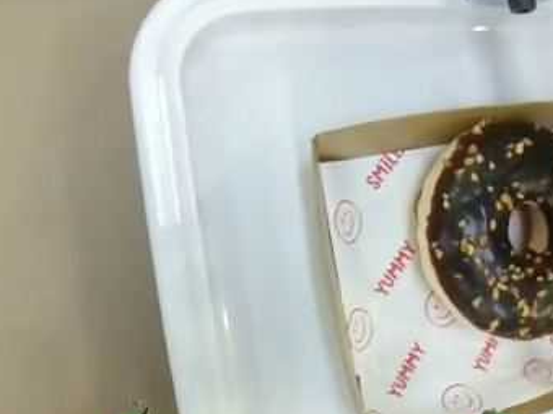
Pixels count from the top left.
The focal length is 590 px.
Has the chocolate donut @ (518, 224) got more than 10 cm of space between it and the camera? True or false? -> True.
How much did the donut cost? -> The photo can't tell me that.
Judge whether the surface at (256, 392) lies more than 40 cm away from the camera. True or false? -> False.
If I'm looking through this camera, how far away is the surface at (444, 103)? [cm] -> About 25.2 cm.
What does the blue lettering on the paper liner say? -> The lettering is red; it says YUMMY and SMILE.
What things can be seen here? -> A donut with dark icing and nut-like bits on printed paper in an open cardboard box, a white tray, a plain brown surface, and part of a black object at the top edge.
